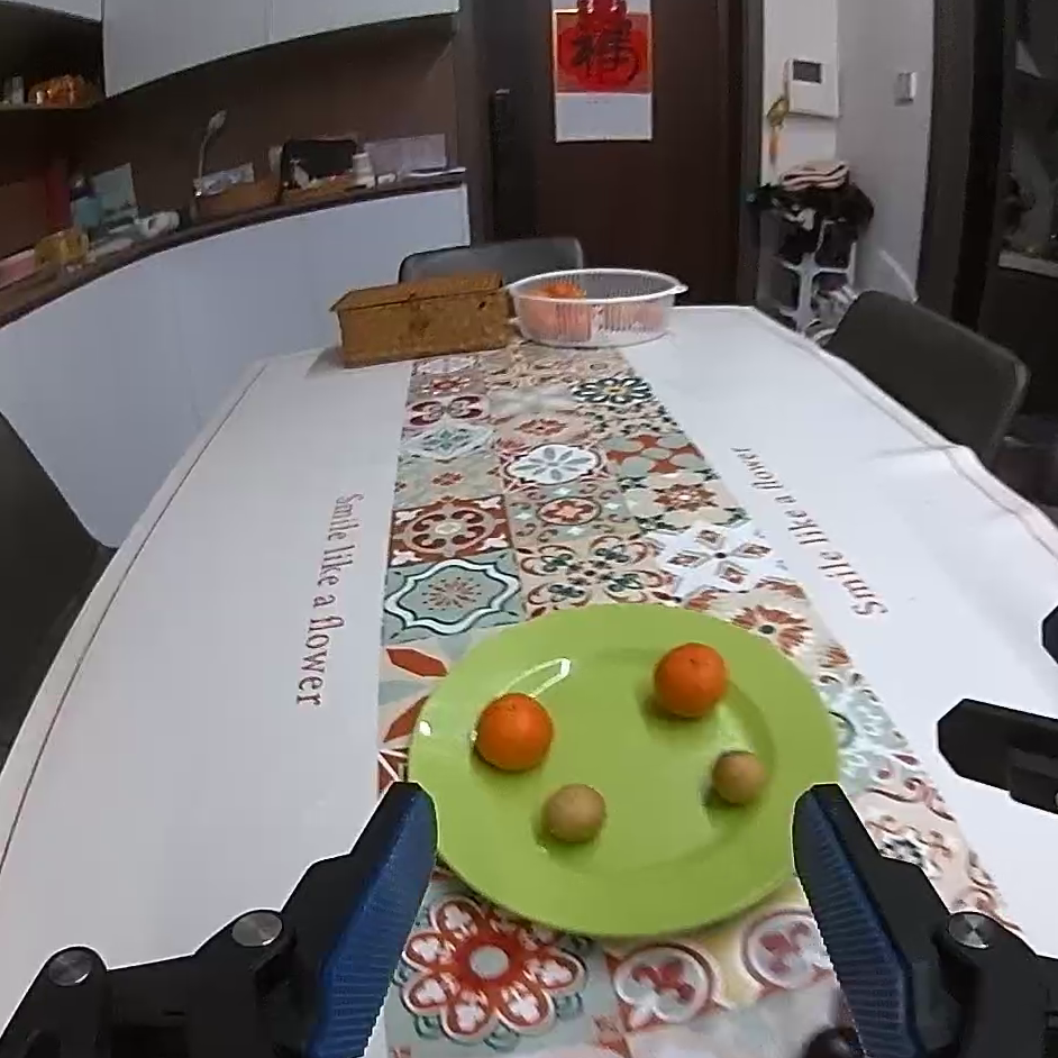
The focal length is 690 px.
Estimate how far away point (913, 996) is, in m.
0.07
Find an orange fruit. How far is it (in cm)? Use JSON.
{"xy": [512, 735], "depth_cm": 33.3}
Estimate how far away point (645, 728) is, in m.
0.37
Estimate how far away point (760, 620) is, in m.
0.45
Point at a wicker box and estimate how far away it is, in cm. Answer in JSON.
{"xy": [450, 313], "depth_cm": 90.7}
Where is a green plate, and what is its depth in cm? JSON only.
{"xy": [675, 862], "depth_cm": 30.3}
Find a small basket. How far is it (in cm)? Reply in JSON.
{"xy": [619, 308], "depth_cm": 88.6}
